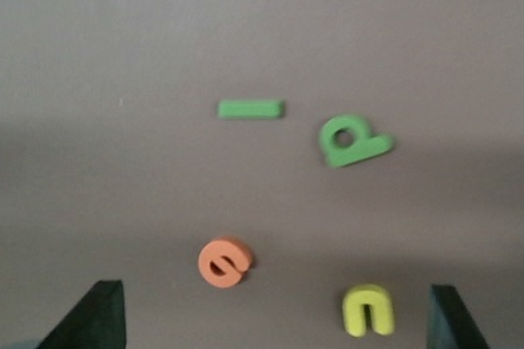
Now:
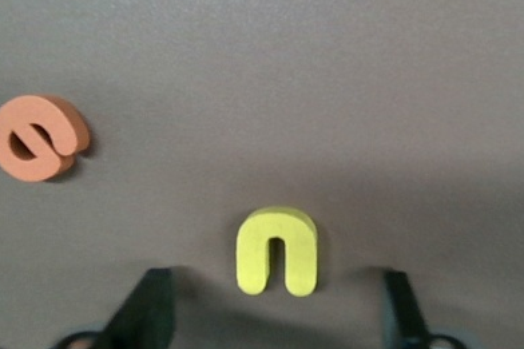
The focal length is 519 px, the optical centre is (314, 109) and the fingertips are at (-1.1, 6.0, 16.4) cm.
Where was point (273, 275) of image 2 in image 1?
[367, 325]
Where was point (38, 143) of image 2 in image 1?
[226, 266]
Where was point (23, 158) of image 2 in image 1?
[218, 275]
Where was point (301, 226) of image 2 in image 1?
[380, 296]
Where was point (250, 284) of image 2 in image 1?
[355, 331]
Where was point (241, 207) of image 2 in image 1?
[342, 288]
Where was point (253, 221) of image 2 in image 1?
[351, 295]
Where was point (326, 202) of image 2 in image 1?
[393, 280]
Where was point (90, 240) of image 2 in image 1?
[260, 316]
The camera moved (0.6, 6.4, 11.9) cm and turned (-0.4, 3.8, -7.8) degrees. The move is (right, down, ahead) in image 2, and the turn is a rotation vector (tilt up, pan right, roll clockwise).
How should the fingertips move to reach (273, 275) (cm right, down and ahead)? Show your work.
Same point in image 1: (367, 325)
Lens distortion: small
Corrected for the turn = (367, 325) rotated by (0.4, -3.8, 7.8) degrees = (303, 323)
Parallax in y = 323 - 275 = 48 px
Pixels from centre = 323 - 109 = 214 px
Depth = (focal length * move down - pixels from centre * move ahead) / parallax = (519 * 6.4 - 214 * 11.9) / 48 = (3321.6 - 2546.6) / 48 = 775 / 48 = 16.1 cm
Right of the camera = (x - centre x) * depth / focal length = (273 - 314) * 16.1 / 519 = -1.3 cm
Down from the camera = (y - centre y) * depth / focal length = (275 - 109) * 16.1 / 519 = 5.1 cm
From the fingertips = (right, down, depth) - fingertips = (-1.3, 5.1, 16.1) - (-1.1, 6.0, 16.4) = (-0.2, -0.9, -0.3) cm
Between the fingers? yes
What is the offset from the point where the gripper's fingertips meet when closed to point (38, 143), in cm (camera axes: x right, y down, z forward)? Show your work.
Same point in image 1: (226, 266)
Lens distortion: small
Corrected for the turn = (226, 266) rotated by (0.4, -3.8, 7.8) degrees = (170, 248)
Parallax in x = 170 - 38 = 132 px
Pixels from centre = 170 - 314 = -144 px
Depth = (focal length * move right - pixels from centre * move ahead) / parallax = (519 * 0.6 - (-144) * 11.9) / 132 = (311.4 - (-1713.6)) / 132 = 2025 / 132 = 15.3 cm
Right of the camera = (x - centre x) * depth / focal length = (38 - 314) * 15.3 / 519 = -8.1 cm
Down from the camera = (y - centre y) * depth / focal length = (143 - 109) * 15.3 / 519 = 1.0 cm
From the fingertips = (right, down, depth) - fingertips = (-8.1, 1.0, 15.3) - (-1.1, 6.0, 16.4) = (-7.0, -5.0, -1.1) cm
Between the fingers? no
